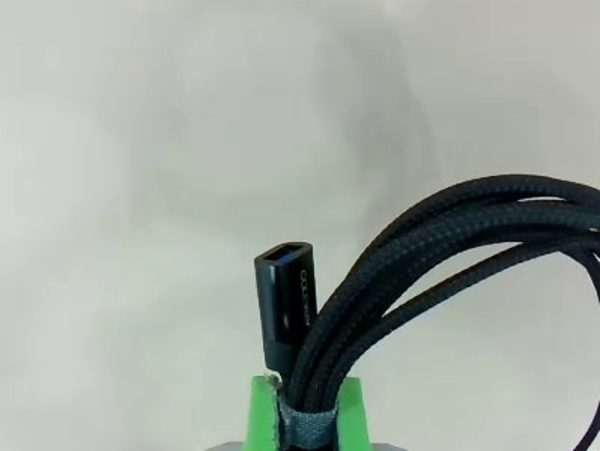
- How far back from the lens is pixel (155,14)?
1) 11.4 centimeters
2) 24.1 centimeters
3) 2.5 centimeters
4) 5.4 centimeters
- 2
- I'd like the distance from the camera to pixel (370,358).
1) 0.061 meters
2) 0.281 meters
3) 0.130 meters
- 2
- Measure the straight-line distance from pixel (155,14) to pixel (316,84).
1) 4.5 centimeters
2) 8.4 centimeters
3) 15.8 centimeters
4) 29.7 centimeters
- 2
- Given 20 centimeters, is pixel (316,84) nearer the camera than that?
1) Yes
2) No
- 2
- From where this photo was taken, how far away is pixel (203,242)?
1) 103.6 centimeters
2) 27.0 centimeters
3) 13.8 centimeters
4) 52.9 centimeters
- 2
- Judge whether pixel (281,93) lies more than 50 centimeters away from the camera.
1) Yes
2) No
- 2
